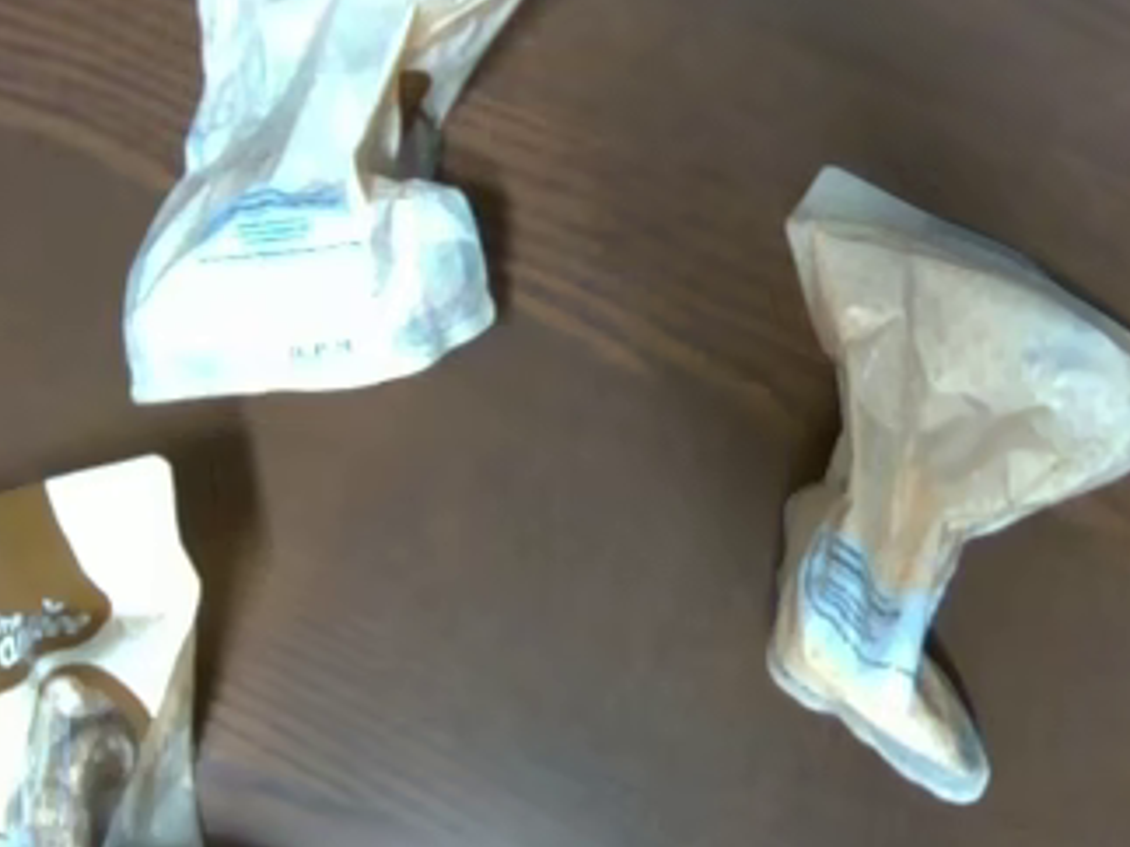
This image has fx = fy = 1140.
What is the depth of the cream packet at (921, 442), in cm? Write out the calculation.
Real size ≈ 16.9 cm
Edge pixels: (784, 684), (1025, 261)
Size in the image = sqrt((1025 - 784)^2 + (684 - 261)^2) = 487 px
Depth = focal length * real size / size in the image = 1140 * 16.9 / 487 = 39.6 cm
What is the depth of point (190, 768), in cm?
38.9
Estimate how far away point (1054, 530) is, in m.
0.404
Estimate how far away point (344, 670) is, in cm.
39.8
